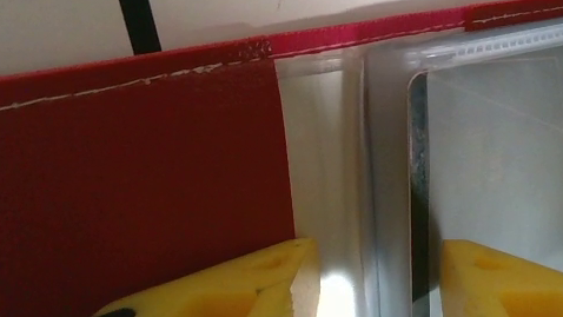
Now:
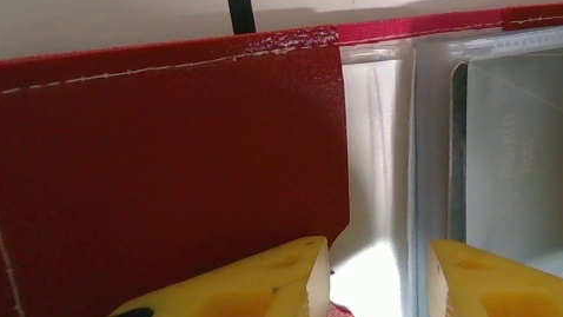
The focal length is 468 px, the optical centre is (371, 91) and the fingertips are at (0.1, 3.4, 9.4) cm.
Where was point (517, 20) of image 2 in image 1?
[480, 19]
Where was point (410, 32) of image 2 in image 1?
[358, 39]
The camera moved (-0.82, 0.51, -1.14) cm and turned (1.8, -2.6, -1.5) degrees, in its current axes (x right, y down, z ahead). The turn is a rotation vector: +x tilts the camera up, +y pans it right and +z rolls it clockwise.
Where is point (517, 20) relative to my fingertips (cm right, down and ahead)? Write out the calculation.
In image 1: (480, 19)
Lens distortion: small
Corrected for the turn = (480, 19) rotated by (-1.8, 2.6, 1.5) degrees = (504, 36)
Shift in y = 36 − 20 = 16 px
Pixels from centre = 36 − 91 = -55 px
Depth = (focal length × move down − pixels from centre × move ahead) ÷ shift = (468 × 0.51 − (-55) × (-1.14)) ÷ 16 = (238.68 − 62.7) ÷ 16 = 175.98 ÷ 16 = 11.0 cm
Right of the camera = (x − centre x) × depth ÷ focal length = (517 − 371) × 11.0 ÷ 468 = 3.4 cm
Down from the camera = (y − centre y) × depth ÷ focal length = (20 − 91) × 11.0 ÷ 468 = -1.7 cm
Offset = (right, down, depth) − fingertips = (3.4, -1.7, 11.0) − (0.1, 3.4, 9.4) = (3.3, -5.1, 1.6) cm
If I closed now, would that point be between the fingertips? no
